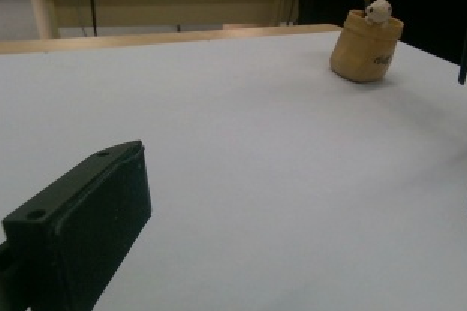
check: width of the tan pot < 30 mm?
nope
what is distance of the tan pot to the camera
Looks like 408 mm.
